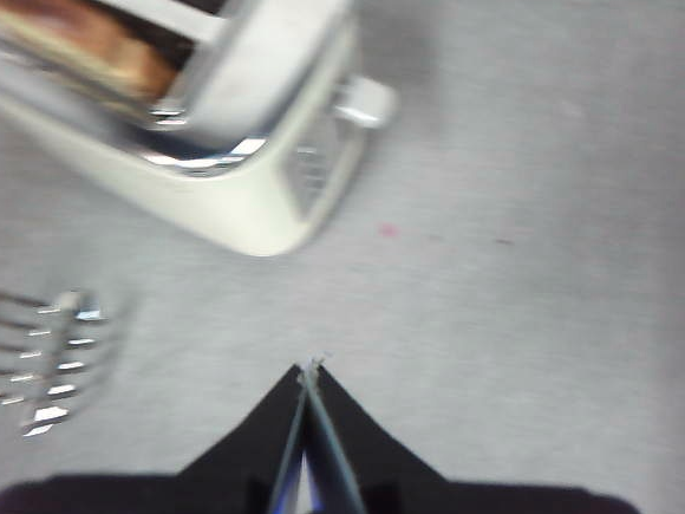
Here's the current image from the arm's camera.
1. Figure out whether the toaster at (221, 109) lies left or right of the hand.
Left
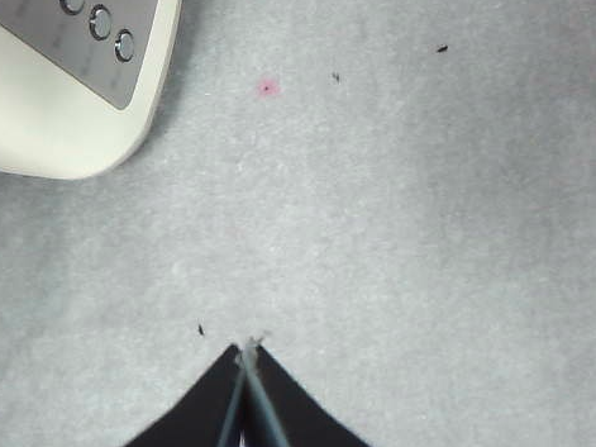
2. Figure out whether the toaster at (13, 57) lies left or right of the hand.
Left
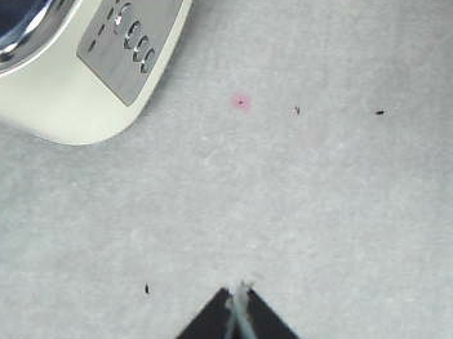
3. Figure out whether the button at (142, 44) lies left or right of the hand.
Left
